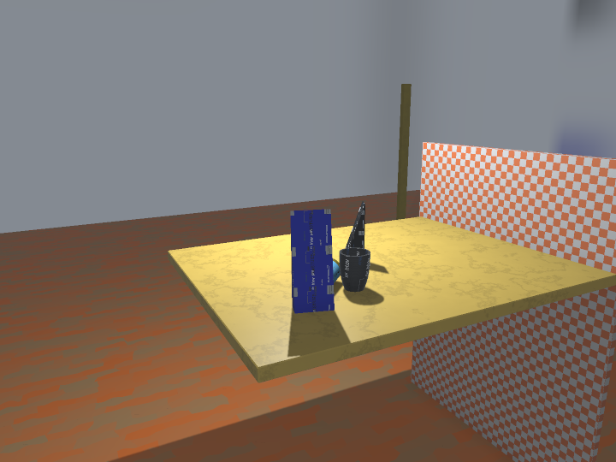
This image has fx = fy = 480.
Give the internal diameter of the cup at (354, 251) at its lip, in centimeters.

6

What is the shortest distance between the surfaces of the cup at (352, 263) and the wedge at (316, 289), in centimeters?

7

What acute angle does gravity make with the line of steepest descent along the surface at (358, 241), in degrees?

0

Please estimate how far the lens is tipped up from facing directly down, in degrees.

76

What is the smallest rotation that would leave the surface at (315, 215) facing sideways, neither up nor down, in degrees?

11

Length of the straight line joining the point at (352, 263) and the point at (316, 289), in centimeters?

12

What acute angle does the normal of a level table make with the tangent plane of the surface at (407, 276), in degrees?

90

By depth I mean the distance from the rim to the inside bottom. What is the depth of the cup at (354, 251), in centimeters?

9

